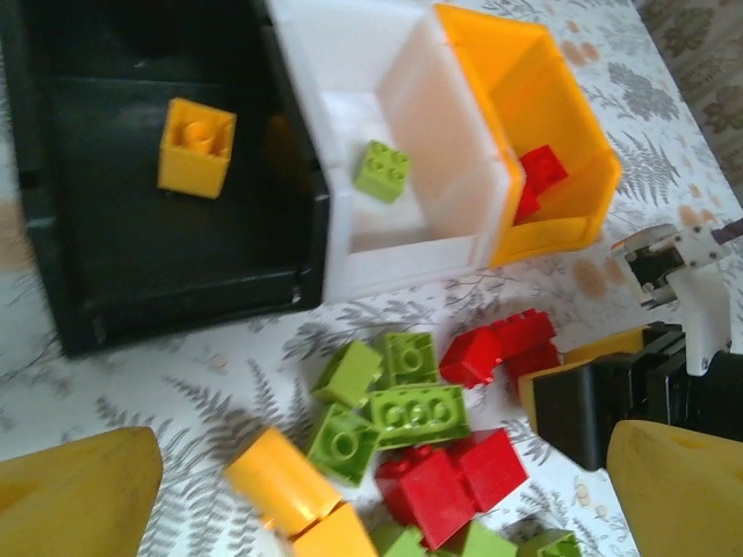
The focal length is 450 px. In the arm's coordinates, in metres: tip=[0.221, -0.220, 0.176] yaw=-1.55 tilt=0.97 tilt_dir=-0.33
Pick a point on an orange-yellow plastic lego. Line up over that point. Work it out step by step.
Orange-yellow plastic lego: pixel (200, 130)
Going straight down, the gripper lands at: (253, 468)
Gap right in the image ~ -0.049 m
Gap up in the image ~ 0.164 m
Image right, in the arm's axes = (cos(yaw), sin(yaw)) = (cos(-1.55), sin(-1.55)) = (0.021, -1.000)
Image up, in the arm's axes = (-sin(yaw), cos(yaw)) = (1.000, 0.021)
Move = gap right * image right + gap up * image up = -0.049 * (0.021, -1.000) + 0.164 * (1.000, 0.021) = (0.163, 0.052) m
Goal = tip + move = (0.221, -0.220) + (0.163, 0.052) = (0.384, -0.168) m
Length of the move = sqrt(0.163**2 + 0.052**2) = 0.171 m
Lined up before moving (within 0.02 m)? 0.171 >= 0.02, so no
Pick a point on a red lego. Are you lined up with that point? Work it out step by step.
Red lego: pixel (424, 493)
Going straight down, the gripper lands at: (253, 468)
Gap right in the image ~ 0.088 m
Gap up in the image ~ -0.011 m
Image right, in the arm's axes = (cos(yaw), sin(yaw)) = (cos(-1.55), sin(-1.55)) = (0.021, -1.000)
Image up, in the arm's axes = (-sin(yaw), cos(yaw)) = (1.000, 0.021)
Move = gap right * image right + gap up * image up = 0.088 * (0.021, -1.000) + (-0.011) * (1.000, 0.021) = (-0.009, -0.088) m
Goal = tip + move = (0.221, -0.220) + (-0.009, -0.088) = (0.212, -0.308) m
Length of the move = sqrt((-0.009)**2 + (-0.088)**2) = 0.088 m
Lined up (within 0.02 m)? 0.088 >= 0.02, so no
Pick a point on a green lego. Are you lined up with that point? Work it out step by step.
Green lego: pixel (383, 173)
Going straight down, the gripper lands at: (253, 468)
Gap right in the image ~ 0.069 m
Gap up in the image ~ 0.188 m
Image right, in the arm's axes = (cos(yaw), sin(yaw)) = (cos(-1.55), sin(-1.55)) = (0.021, -1.000)
Image up, in the arm's axes = (-sin(yaw), cos(yaw)) = (1.000, 0.021)
Move = gap right * image right + gap up * image up = 0.069 * (0.021, -1.000) + 0.188 * (1.000, 0.021) = (0.189, -0.065) m
Goal = tip + move = (0.221, -0.220) + (0.189, -0.065) = (0.410, -0.285) m
Length of the move = sqrt(0.189**2 + (-0.065)**2) = 0.200 m
Lined up (within 0.02 m)? 0.200 >= 0.02, so no
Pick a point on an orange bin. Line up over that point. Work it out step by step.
Orange bin: pixel (532, 103)
Going straight down, the gripper lands at: (253, 468)
Gap right in the image ~ 0.199 m
Gap up in the image ~ 0.286 m
Image right, in the arm's axes = (cos(yaw), sin(yaw)) = (cos(-1.55), sin(-1.55)) = (0.021, -1.000)
Image up, in the arm's axes = (-sin(yaw), cos(yaw)) = (1.000, 0.021)
Move = gap right * image right + gap up * image up = 0.199 * (0.021, -1.000) + 0.286 * (1.000, 0.021) = (0.290, -0.193) m
Goal = tip + move = (0.221, -0.220) + (0.290, -0.193) = (0.511, -0.413) m
Length of the move = sqrt(0.290**2 + (-0.193)**2) = 0.348 m
Lined up before moving (within 0.02 m)? 0.348 >= 0.02, so no
